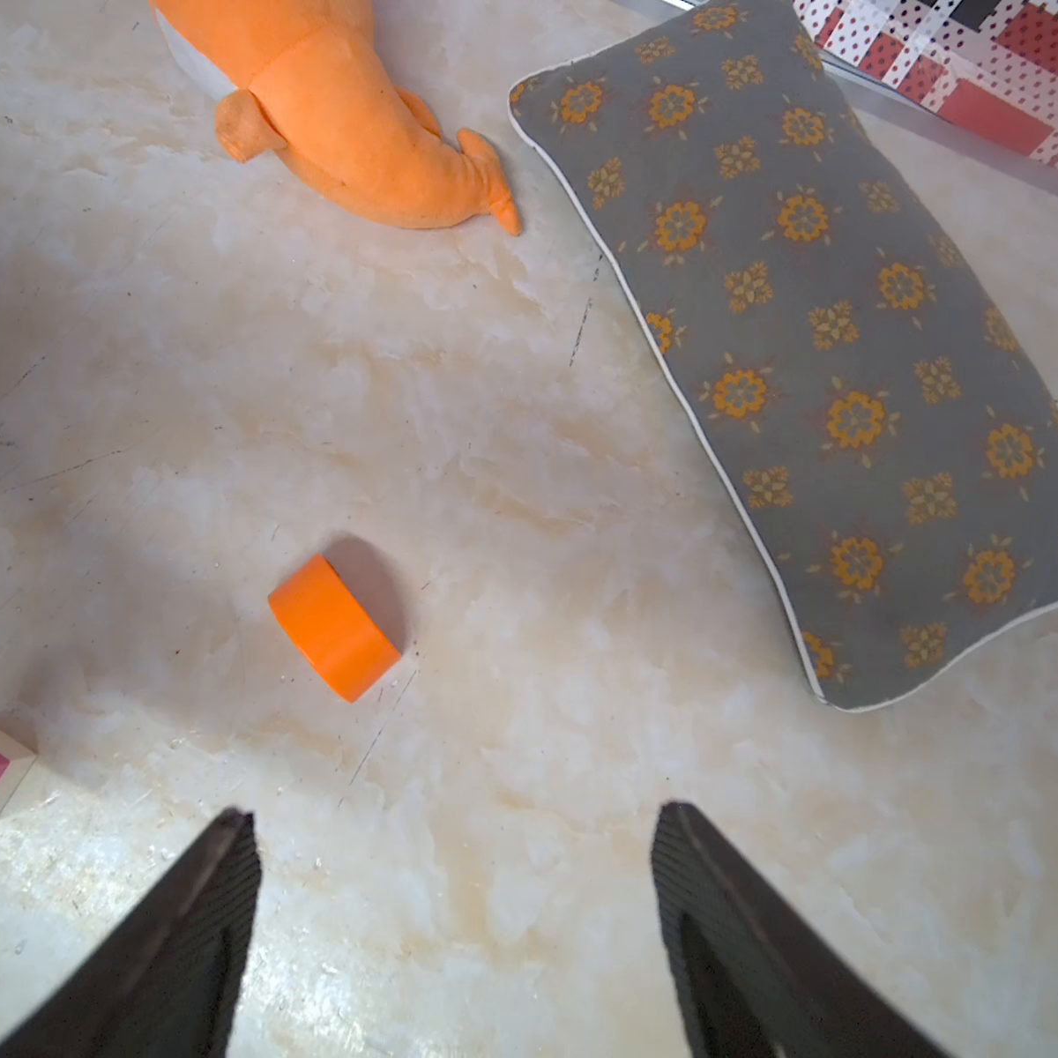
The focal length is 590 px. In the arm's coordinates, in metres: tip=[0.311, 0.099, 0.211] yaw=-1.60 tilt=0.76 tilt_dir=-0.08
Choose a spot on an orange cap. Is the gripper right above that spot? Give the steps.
Orange cap: pixel (329, 626)
Where the gripper would land: (429, 764)
Gap right in the picture ≈ -0.046 m
Gap up in the picture ≈ 0.056 m
Picture right, in the arm's axes = (cos(yaw), sin(yaw)) = (cos(-1.60), sin(-1.60)) = (-0.029, -1.000)
Picture up, in the arm's axes = (-sin(yaw), cos(yaw)) = (1.000, -0.029)
Move = gap right · picture right + gap up · picture up = -0.046 · (-0.029, -1.000) + 0.056 · (1.000, -0.029) = (0.057, 0.044) m
Goal = tip + move = (0.311, 0.099) + (0.057, 0.044) = (0.368, 0.143) m
Distance to move = √(0.057² + 0.044²) = 0.072 m
Lined up (within 0.02 m)? 0.072 ≥ 0.02, so no
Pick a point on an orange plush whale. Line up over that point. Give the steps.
Orange plush whale: pixel (294, 71)
Where the gripper would land: (429, 764)
Gap right in the picture ≈ -0.076 m
Gap up in the picture ≈ 0.306 m
Picture right, in the arm's axes = (cos(yaw), sin(yaw)) = (cos(-1.60), sin(-1.60)) = (-0.029, -1.000)
Picture up, in the arm's axes = (-sin(yaw), cos(yaw)) = (1.000, -0.029)
Move = gap right · picture right + gap up · picture up = -0.076 · (-0.029, -1.000) + 0.306 · (1.000, -0.029) = (0.308, 0.067) m
Goal = tip + move = (0.311, 0.099) + (0.308, 0.067) = (0.619, 0.166) m
Distance to move = √(0.308² + 0.067²) = 0.315 m
Lined up before the move (within 0.02 m)? 0.315 ≥ 0.02, so no
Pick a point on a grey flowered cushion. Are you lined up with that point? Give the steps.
Grey flowered cushion: pixel (934, 512)
Where the gripper would land: (429, 764)
Gap right in the picture ≈ 0.226 m
Gap up in the picture ≈ 0.105 m
Picture right, in the arm's axes = (cos(yaw), sin(yaw)) = (cos(-1.60), sin(-1.60)) = (-0.029, -1.000)
Picture up, in the arm's axes = (-sin(yaw), cos(yaw)) = (1.000, -0.029)
Move = gap right · picture right + gap up · picture up = 0.226 · (-0.029, -1.000) + 0.105 · (1.000, -0.029) = (0.098, -0.229) m
Goal = tip + move = (0.311, 0.099) + (0.098, -0.229) = (0.409, -0.130) m
Distance to move = √(0.098² + (-0.229)²) = 0.249 m
Lined up (within 0.02 m)? 0.249 ≥ 0.02, so no
